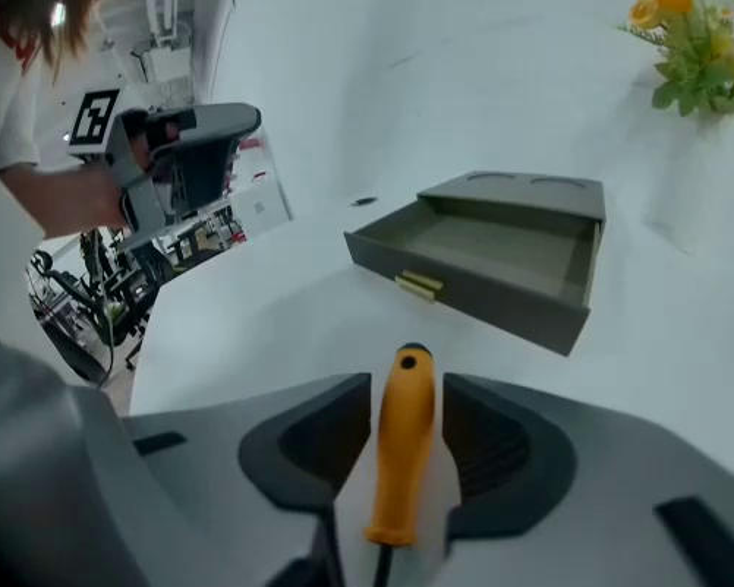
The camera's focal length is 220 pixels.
Prompt: Quick one: depth of the screwdriver at column 402, row 450, in inches? Round it. Reply in plain English.
Response: In this image, the depth of the screwdriver at column 402, row 450 is roughly 4 inches.

Prompt: What's the distance to point column 405, row 467 from the camera position, in inches? Round it. Reply in plain English.
Response: Looking through the camera, point column 405, row 467 is about 4 inches away.

Prompt: Tell me if the container at column 494, row 261 is nearer to the camera than 5 inches. Write 1 for yes and 0 for no.
Response: 0

Prompt: Camera-to-point column 560, row 113 range, in inches? Round it. Reply in plain English.
Response: The camera sees point column 560, row 113 at a depth of 7 inches.

Prompt: Estimate depth: point column 309, row 337. I need it in inches. Round it. Reply in plain English.
Response: Point column 309, row 337 has a depth from the camera of 9 inches.

Prompt: Give me the depth of point column 553, row 352. I need it in inches. Round it. Reply in plain English.
Response: From the viewpoint of this photo, point column 553, row 352 is 5 inches away.

Prompt: Quick one: depth of point column 282, row 328, in inches? Round it. Reply in plain English.
Response: Point column 282, row 328 lies at roughly 9 inches from the camera.

Prompt: What's the distance from my viewpoint to point column 317, row 297, in inches? Round it. Reply in plain English.
Response: The depth at point column 317, row 297 is 10 inches.

